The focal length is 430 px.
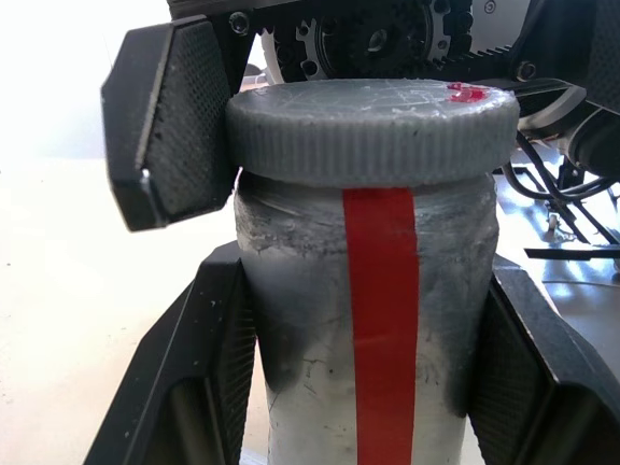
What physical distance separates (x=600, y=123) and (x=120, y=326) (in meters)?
0.340

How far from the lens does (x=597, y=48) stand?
82 millimetres

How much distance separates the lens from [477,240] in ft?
0.207

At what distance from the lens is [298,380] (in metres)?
0.073

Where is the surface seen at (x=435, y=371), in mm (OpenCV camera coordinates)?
(21, 23, 69)

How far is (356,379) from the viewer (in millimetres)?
68

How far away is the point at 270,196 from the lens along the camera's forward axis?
6.3 centimetres

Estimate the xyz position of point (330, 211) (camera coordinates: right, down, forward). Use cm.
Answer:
(0.3, -0.3, 5.9)

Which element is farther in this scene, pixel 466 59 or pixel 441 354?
pixel 466 59

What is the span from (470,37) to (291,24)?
45mm

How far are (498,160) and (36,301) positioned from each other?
0.403m

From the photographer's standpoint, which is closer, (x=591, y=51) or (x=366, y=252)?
(x=366, y=252)

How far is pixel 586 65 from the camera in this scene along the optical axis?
0.282 ft

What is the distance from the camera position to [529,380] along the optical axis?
0.059m

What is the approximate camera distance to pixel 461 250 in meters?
0.062

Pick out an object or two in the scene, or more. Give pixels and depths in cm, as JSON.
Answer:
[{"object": "jar", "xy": [370, 342], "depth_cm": 6.5}]

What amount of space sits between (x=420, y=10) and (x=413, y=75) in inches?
0.62
